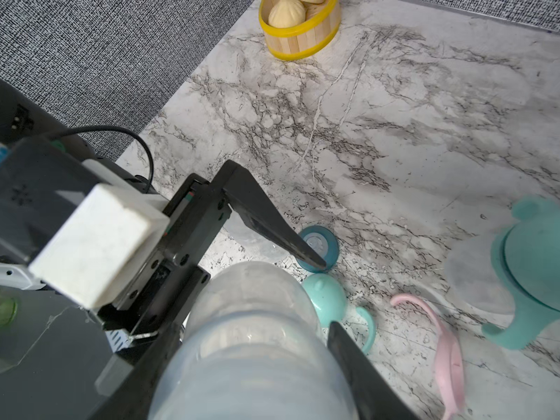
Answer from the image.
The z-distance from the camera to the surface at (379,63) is 0.457 meters.
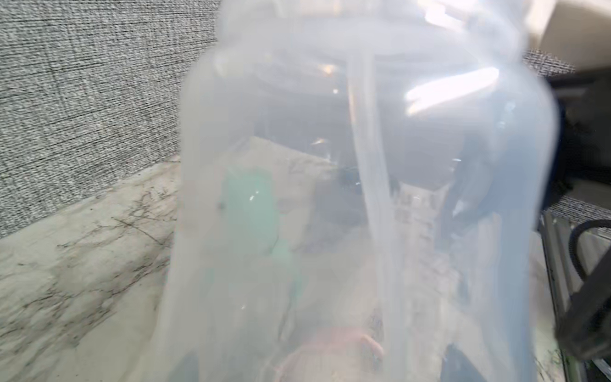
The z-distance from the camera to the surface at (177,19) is 0.582 meters.
